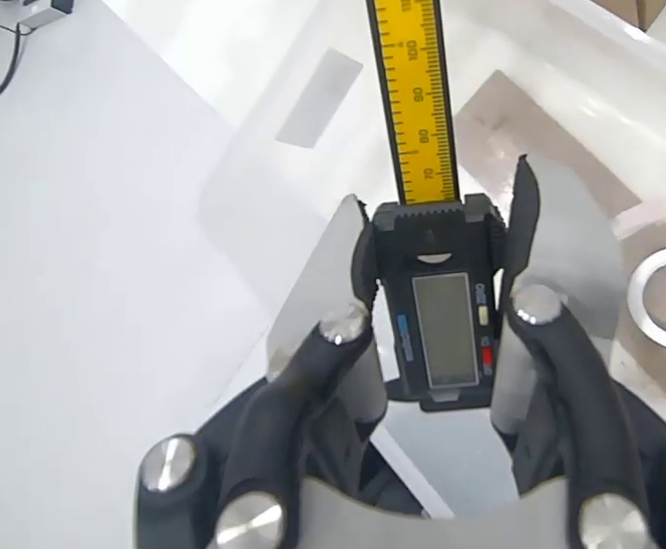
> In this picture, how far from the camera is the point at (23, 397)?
2.13 meters
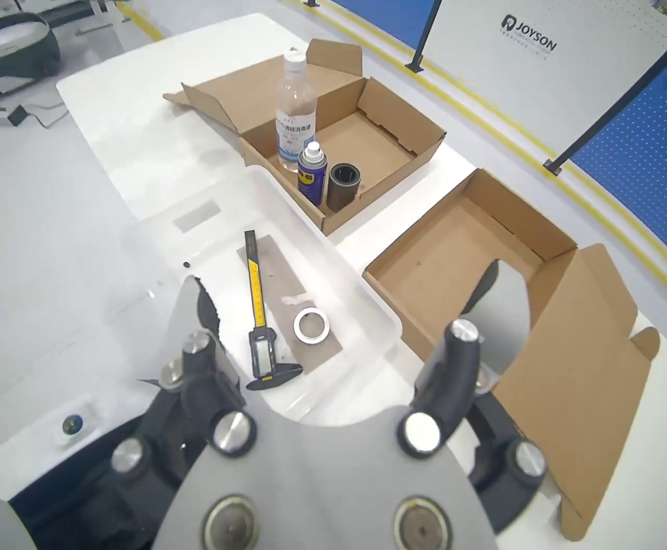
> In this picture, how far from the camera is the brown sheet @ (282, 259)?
0.40 meters
